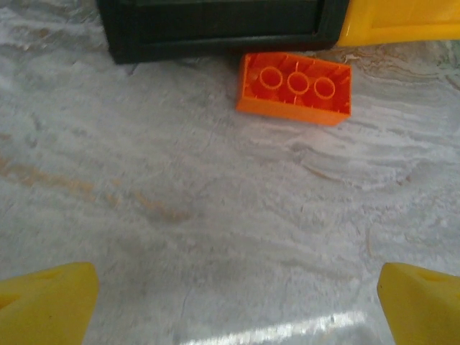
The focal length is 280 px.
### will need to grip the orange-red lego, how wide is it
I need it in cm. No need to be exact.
3 cm.

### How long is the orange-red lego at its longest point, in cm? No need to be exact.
6 cm.

